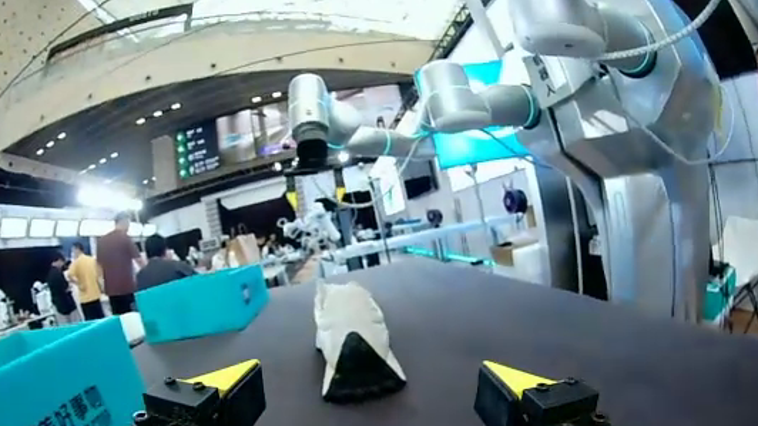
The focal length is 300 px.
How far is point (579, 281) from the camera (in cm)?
169.4
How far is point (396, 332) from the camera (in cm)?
48.4
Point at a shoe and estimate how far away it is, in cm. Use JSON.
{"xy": [354, 346], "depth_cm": 28.2}
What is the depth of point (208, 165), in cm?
590.0
